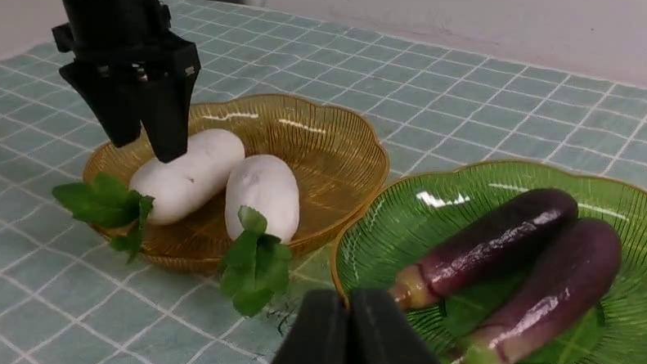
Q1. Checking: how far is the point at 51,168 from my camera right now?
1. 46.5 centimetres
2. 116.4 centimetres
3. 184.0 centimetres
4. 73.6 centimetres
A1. 4.

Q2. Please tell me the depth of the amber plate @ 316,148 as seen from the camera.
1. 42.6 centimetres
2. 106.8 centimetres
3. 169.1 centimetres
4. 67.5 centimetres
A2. 4.

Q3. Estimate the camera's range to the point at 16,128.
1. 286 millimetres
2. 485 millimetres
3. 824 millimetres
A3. 3.

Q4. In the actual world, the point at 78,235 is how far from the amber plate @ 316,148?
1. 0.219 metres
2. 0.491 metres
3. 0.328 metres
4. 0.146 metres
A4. 1.

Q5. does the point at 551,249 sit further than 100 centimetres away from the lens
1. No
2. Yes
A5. 1.

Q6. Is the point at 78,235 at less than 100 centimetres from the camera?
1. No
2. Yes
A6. 2.

